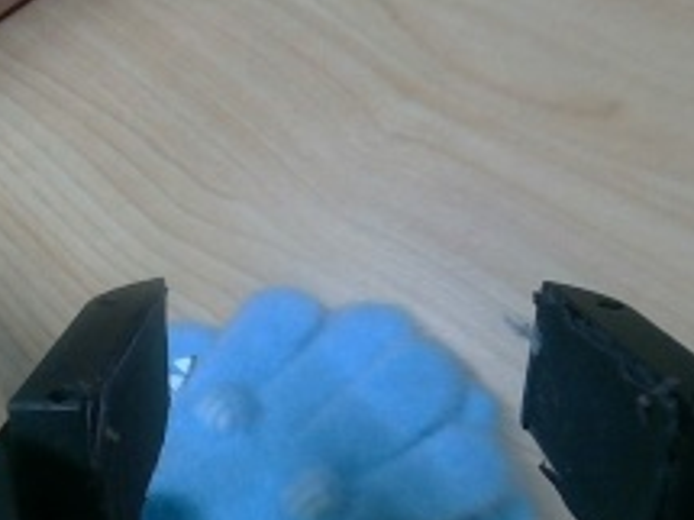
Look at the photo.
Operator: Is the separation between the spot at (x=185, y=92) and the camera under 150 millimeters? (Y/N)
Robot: N.
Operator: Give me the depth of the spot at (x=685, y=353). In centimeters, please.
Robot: Approximately 8.3 centimeters.
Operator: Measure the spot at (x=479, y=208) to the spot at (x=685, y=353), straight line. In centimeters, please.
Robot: Approximately 12.1 centimeters.
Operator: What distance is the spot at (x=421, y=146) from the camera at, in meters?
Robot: Approximately 0.216 meters.
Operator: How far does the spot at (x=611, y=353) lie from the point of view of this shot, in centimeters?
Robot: Approximately 8.4 centimeters.
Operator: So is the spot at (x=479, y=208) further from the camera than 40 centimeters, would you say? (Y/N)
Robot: N.
